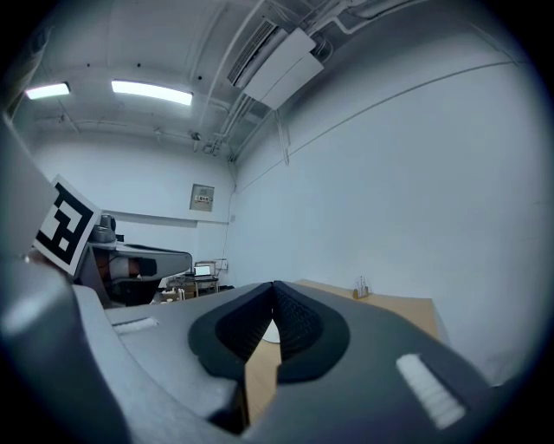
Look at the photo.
Question: How far is the spot located at (361, 285) located from the point at (306, 146)? Give it in metres. Reply in plain English.
Answer: Straight-line distance, the spot located at (361, 285) to the point at (306, 146): 1.23 m.

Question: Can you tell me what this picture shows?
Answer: It's a fisheye view past a gripper's dark fingers toward a light brown tabletop, in a white-walled room with pipes overhead and another mechanical arm or gripper with a black-and-white square marker on the left.

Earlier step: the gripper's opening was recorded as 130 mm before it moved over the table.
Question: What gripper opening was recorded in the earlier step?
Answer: 130 mm

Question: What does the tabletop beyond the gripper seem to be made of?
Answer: It looks like it's made of light brown wood or a wood-like board.

Question: depth from camera for the point at (183, 163)
Give it in metres. Use a full sentence.
Answer: The point at (183, 163) has a depth from the camera of 1.96 m.

Question: Is the point at (286, 223) nearer the camera than the spot located at (361, 285) is? Answer yes or no.
Answer: no

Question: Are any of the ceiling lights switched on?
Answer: Yes, they are.

